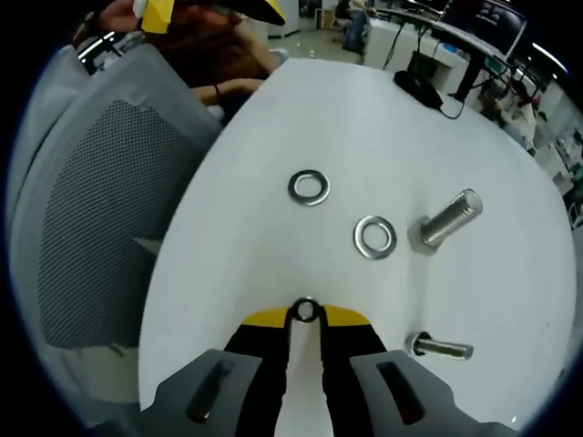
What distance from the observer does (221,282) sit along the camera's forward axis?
133mm

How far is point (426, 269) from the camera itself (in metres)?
0.13

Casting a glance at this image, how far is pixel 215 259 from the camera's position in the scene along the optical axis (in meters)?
0.14

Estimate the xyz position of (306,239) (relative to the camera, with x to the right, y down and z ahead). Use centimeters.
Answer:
(0.5, 1.4, 14.6)

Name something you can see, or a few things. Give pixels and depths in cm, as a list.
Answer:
- large upright bolt [446,218]: 10.1 cm
- small upright bolt [437,346]: 7.8 cm
- small washer [306,311]: 12.3 cm
- white table [319,117]: 20.7 cm

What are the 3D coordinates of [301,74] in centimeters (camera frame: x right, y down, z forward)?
(0.4, -26.2, 26.9)

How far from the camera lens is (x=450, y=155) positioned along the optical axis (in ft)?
0.61

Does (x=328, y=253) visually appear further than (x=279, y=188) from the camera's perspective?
No

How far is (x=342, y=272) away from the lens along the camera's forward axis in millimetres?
134

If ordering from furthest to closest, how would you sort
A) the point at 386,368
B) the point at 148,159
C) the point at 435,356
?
the point at 148,159
the point at 435,356
the point at 386,368

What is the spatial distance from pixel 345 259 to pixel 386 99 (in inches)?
10.09

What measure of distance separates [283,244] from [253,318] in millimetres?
67

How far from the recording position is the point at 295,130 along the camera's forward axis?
0.649 ft

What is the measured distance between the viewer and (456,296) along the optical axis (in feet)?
0.39

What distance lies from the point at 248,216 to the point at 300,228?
4.4 cm

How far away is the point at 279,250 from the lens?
0.469 feet

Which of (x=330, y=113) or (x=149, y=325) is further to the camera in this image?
(x=330, y=113)

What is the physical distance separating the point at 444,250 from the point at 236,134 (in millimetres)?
249
